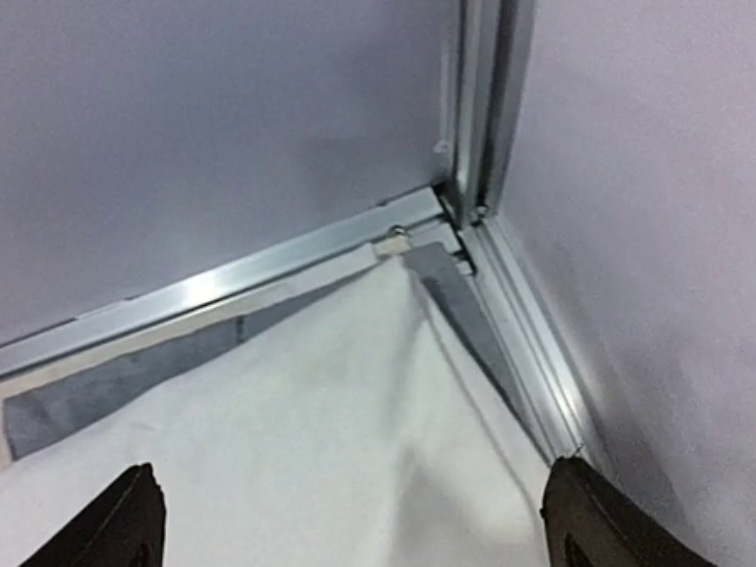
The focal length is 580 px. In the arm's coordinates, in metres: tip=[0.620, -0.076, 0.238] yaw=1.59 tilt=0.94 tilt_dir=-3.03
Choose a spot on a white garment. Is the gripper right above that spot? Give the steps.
White garment: pixel (342, 464)
Where the gripper would land: (395, 494)
Gap right in the image ≈ -0.020 m
Gap up in the image ≈ 0.012 m
Image right, in the arm's axes = (cos(yaw), sin(yaw)) = (cos(1.59), sin(1.59)) = (-0.019, 1.000)
Image up, in the arm's axes = (-sin(yaw), cos(yaw)) = (-1.000, -0.019)
Move = gap right × image right + gap up × image up = -0.020 × (-0.019, 1.000) + 0.012 × (-1.000, -0.019) = (-0.012, -0.020) m
New position = tip + move = (0.620, -0.076) + (-0.012, -0.020) = (0.608, -0.096) m
Length of the move = √((-0.012)² + (-0.020)²) = 0.023 m
Lined up (within 0.02 m)? 0.023 ≥ 0.02, so no
